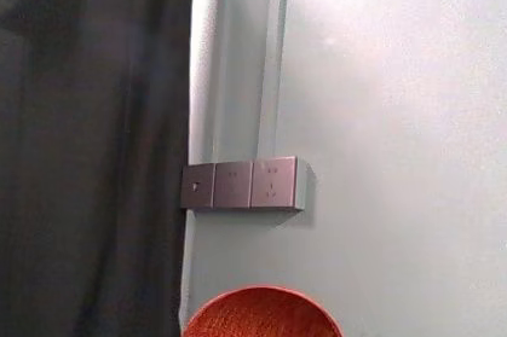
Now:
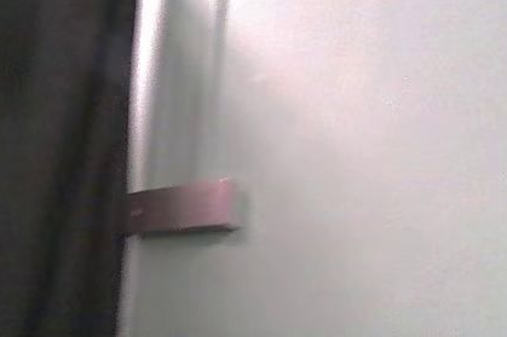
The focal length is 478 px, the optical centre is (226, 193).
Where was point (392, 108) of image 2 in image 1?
[489, 84]
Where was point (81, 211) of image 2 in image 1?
[136, 184]
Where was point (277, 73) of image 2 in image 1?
[351, 36]
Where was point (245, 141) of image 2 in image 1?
[312, 114]
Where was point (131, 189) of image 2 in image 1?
[191, 161]
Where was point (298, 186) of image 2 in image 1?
[372, 168]
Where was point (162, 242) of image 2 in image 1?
[220, 217]
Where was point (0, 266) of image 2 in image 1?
[58, 242]
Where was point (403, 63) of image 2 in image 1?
[506, 30]
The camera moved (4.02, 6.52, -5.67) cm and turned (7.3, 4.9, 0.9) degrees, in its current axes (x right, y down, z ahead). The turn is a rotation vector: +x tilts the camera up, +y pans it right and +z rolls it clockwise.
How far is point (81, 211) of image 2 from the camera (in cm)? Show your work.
In image 1: (136, 184)
Lens distortion: small
Corrected for the turn = (136, 184) rotated by (-7.3, -4.9, -0.9) degrees = (92, 247)
Disparity in y = 247 - 211 = 36 px
Pixels from centre = 247 - 193 = 54 px
Depth = (focal length * move down - pixels from centre * move ahead) / disparity = (478 * 6.52 - 54 * (-5.67)) / 36 = (3116.56 - (-306.18)) / 36 = 3422.74 / 36 = 95.1 cm
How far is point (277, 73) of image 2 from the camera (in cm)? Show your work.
In image 1: (351, 36)
Lens distortion: small
Corrected for the turn = (351, 36) rotated by (-7.3, -4.9, -0.9) degrees = (303, 102)
Disparity in y = 102 - 73 = 29 px
Pixels from centre = 102 - 193 = -91 px
Depth = (focal length * move down - pixels from centre * move ahead) / disparity = (478 * 6.52 - (-91) * (-5.67)) / 29 = (3116.56 - 515.97) / 29 = 2600.59 / 29 = 89.7 cm
